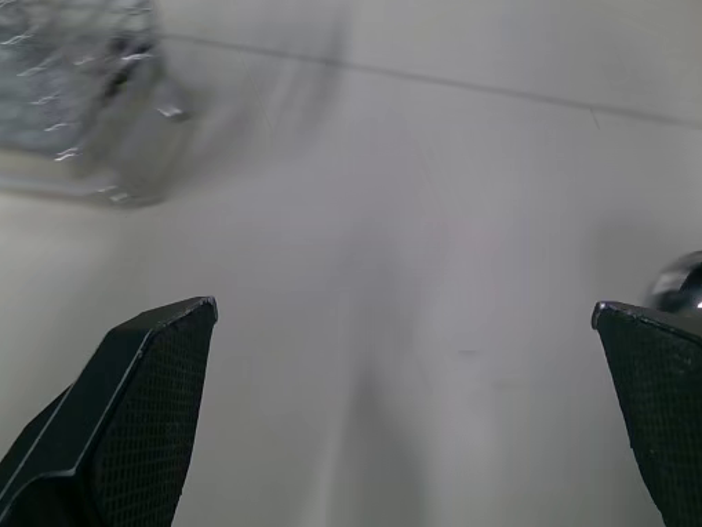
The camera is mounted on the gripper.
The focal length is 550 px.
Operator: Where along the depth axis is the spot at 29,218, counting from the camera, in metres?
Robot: 0.205
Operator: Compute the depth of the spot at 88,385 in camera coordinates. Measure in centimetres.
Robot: 6.4
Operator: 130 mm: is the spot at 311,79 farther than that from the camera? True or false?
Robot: True.
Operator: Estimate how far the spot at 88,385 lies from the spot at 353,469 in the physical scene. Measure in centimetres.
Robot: 9.9
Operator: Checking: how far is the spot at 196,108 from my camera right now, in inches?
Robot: 9.9
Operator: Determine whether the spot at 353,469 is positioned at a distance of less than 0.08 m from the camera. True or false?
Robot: False.
